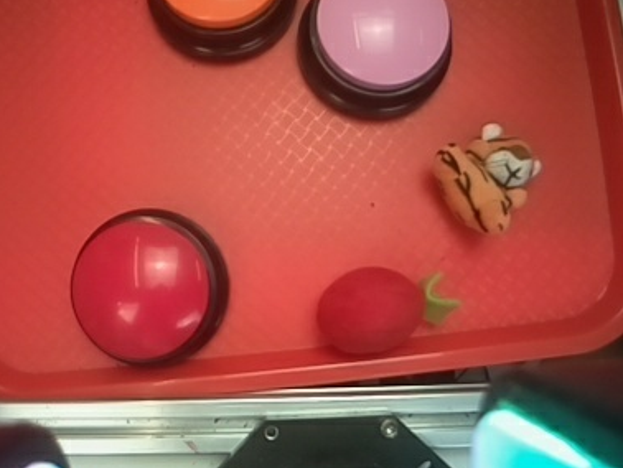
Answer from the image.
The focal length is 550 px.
**Question:** Range to the spot at (x=569, y=98)? [centimetres] Tell me briefly.
**Answer:** Estimated at 33.6 centimeters.

**Question:** Guess how far the spot at (x=429, y=142) is from the lens. [centimetres] Tell me briefly.
**Answer:** About 32.6 centimeters.

**Question:** Quick one: depth of the spot at (x=531, y=348)? [centimetres] Tell me briefly.
**Answer:** Approximately 30.6 centimeters.

**Question:** How far from the camera would you say the spot at (x=167, y=411) is? [centimetres] Tell me briefly.
**Answer:** About 29.3 centimeters from the camera.

**Question:** How long would a straight line from the spot at (x=167, y=411) to the spot at (x=429, y=142) be? [centimetres] Tell me briefly.
**Answer:** Around 21.5 centimeters.

**Question:** The spot at (x=323, y=401) is how far from the camera? [centimetres] Tell me briefly.
**Answer:** Estimated at 30.0 centimeters.

